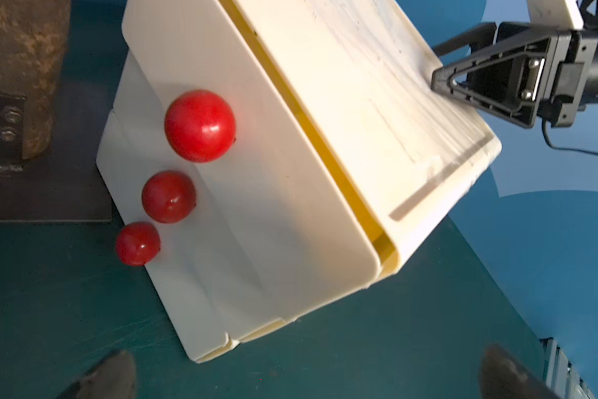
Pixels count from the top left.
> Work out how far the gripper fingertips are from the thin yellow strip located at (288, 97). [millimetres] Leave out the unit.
96
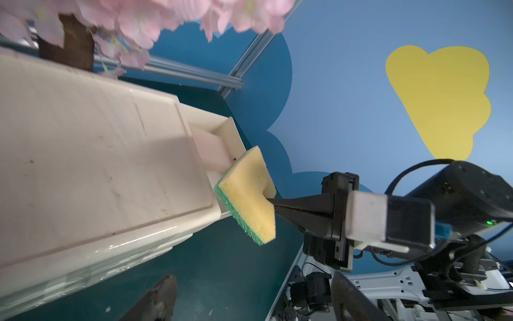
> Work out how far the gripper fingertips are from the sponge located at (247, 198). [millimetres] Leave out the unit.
77
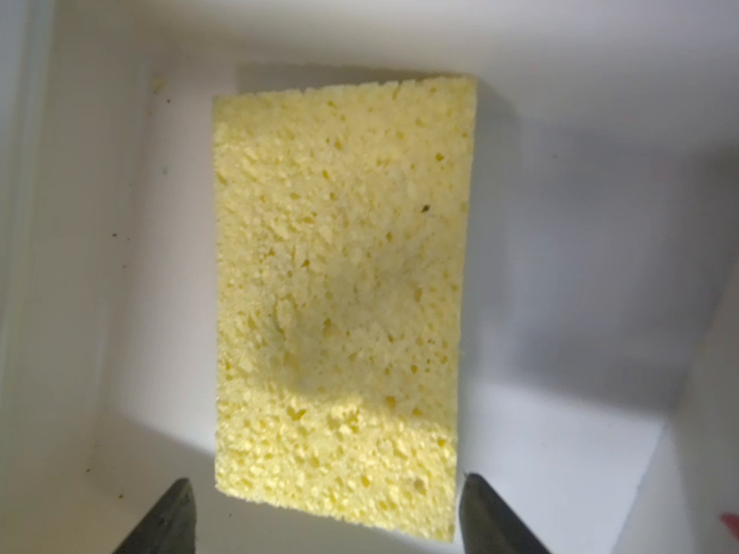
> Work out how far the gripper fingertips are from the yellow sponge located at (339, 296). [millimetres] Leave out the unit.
51
